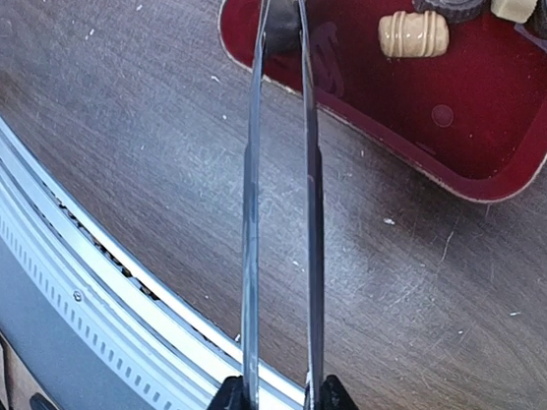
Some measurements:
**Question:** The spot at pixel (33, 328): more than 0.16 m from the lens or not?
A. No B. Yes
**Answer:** B. Yes

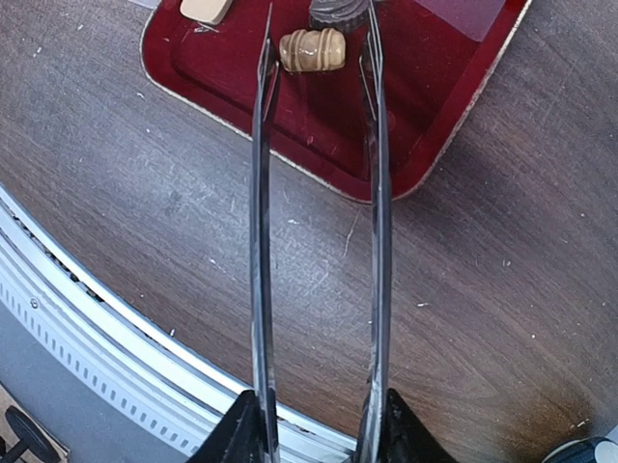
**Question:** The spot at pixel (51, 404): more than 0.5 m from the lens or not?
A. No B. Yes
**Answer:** A. No

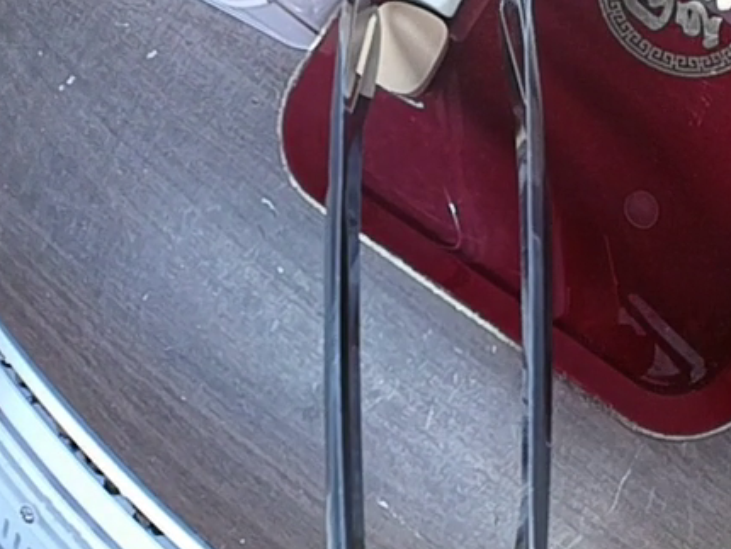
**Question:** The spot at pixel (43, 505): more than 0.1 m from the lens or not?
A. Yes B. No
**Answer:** A. Yes

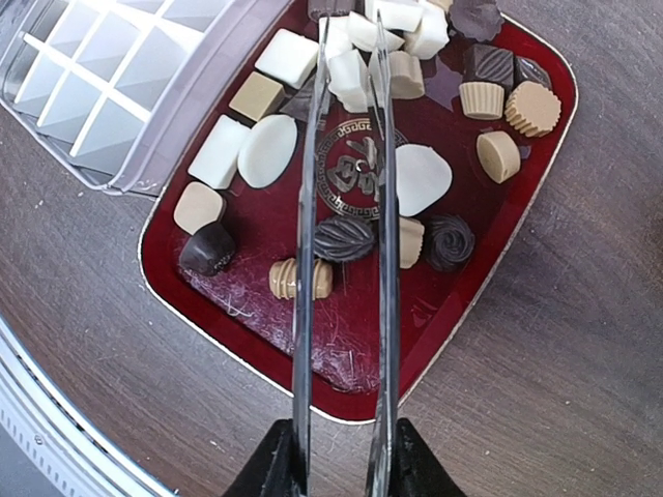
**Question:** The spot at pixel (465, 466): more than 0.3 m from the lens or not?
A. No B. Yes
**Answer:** A. No

